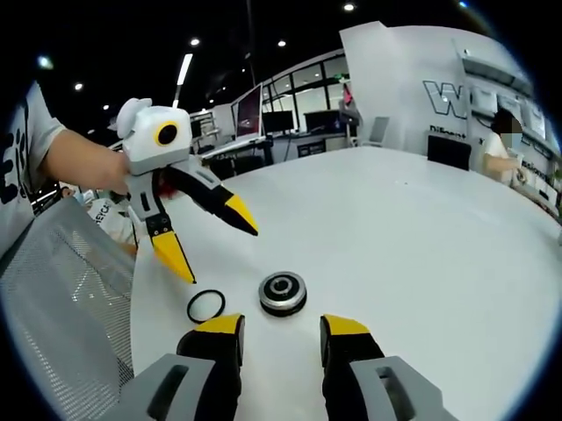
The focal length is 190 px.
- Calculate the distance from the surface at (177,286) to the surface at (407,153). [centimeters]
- Approximately 102.8 cm
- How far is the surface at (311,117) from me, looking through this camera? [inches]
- Approximately 103.8 in
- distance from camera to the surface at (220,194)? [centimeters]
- Approximately 19.4 cm
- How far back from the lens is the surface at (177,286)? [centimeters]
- Approximately 19.5 cm
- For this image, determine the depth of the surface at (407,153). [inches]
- Approximately 28.9 in
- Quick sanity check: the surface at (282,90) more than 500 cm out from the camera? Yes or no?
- No
